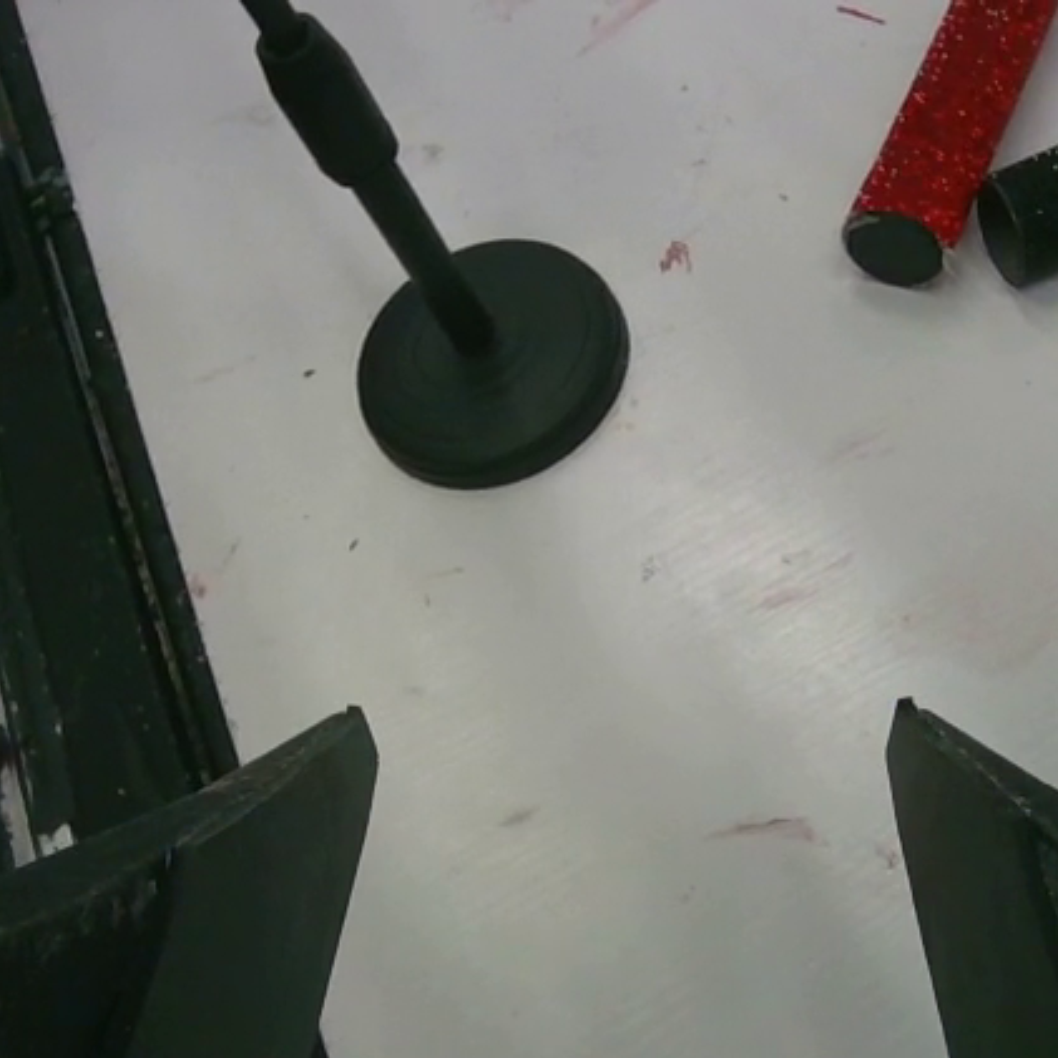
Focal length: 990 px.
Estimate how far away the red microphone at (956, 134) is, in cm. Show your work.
Physical size ≈ 3.7 cm
Opposite edges: (902, 108), (995, 153)
Size in pixels = √((995 − 902)² + (153 − 108)²) = 103 px
Distance = focal length × physical size ÷ size in pixels = 990 × 3.7 ÷ 103 = 35.6 cm
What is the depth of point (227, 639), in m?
0.373
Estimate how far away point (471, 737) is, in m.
0.335
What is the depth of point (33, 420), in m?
0.442
